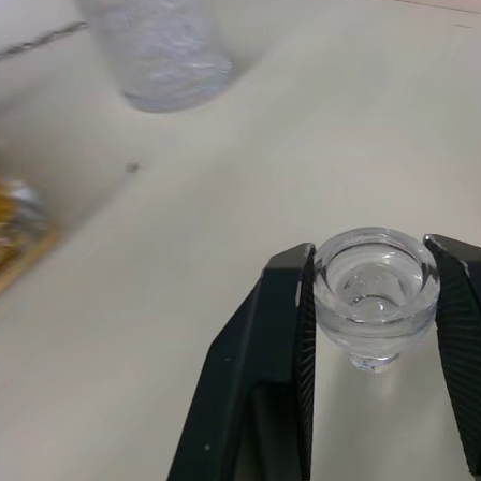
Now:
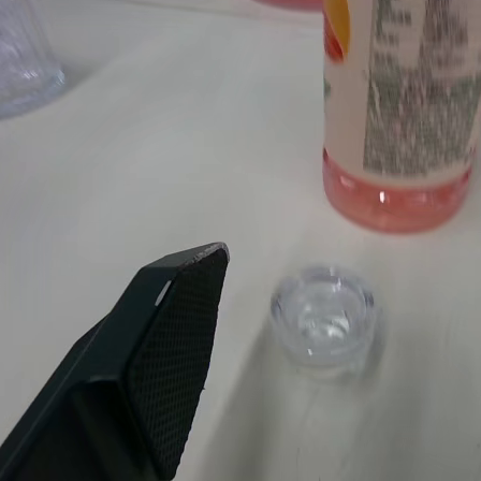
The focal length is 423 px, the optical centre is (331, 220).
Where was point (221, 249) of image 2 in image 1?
on the gripper
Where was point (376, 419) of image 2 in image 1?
out of view
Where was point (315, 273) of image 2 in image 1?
out of view
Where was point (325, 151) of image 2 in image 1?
out of view
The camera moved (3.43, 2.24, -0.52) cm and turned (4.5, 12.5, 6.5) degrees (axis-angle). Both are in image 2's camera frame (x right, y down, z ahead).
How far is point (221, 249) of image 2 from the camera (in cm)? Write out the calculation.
Match in image 1: it moves with the camera, so can't triangulate
Depth by eye ≈ 10.2 cm
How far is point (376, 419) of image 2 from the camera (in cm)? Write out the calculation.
Match in image 1: out of view, so can't triangulate
Depth by eye ≈ 11.6 cm
